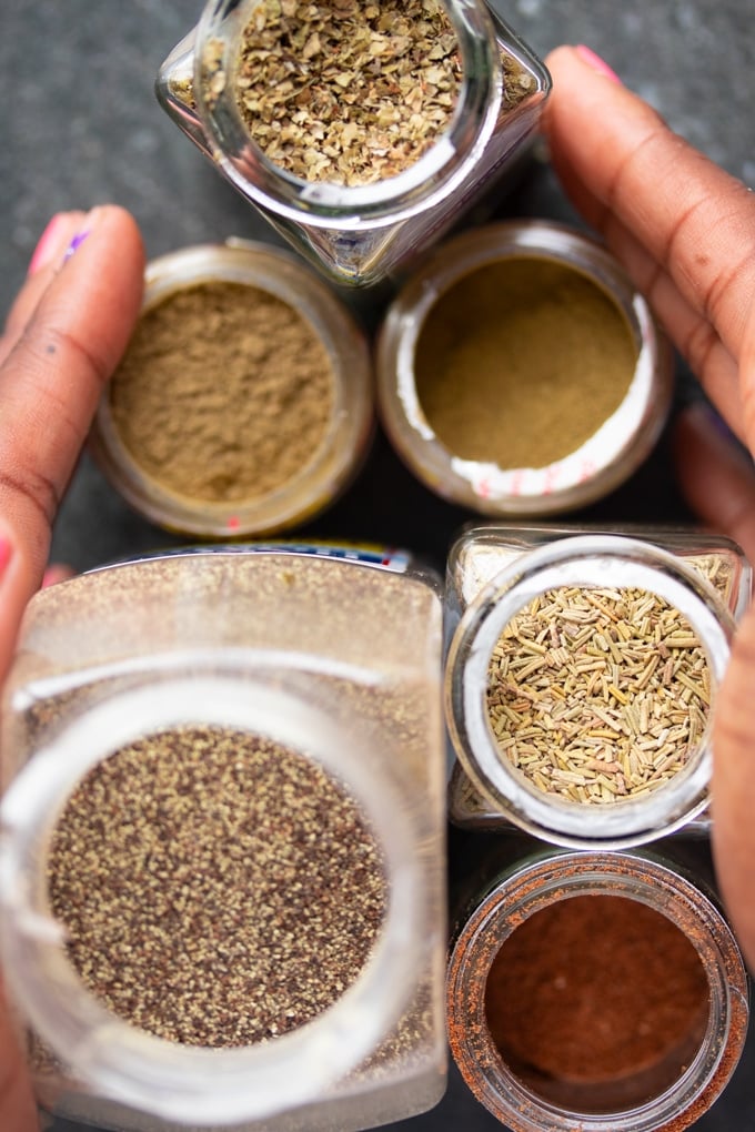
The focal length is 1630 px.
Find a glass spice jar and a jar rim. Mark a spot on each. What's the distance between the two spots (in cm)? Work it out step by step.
Glass spice jar: at (587, 678), depth ≈ 22.5 cm
Jar rim: at (474, 668), depth ≈ 21.6 cm
Offset in the image plane ≈ 1.6 cm
Depth offset = 22.5 - 21.6 = 0.9 cm
Straight-line distance = √(offset in the image plane² + depth offset²) = √(1.6² + 0.9²) = 1.8 cm
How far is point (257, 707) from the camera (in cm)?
20.4
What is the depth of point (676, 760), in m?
0.22
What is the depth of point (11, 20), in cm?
29.9
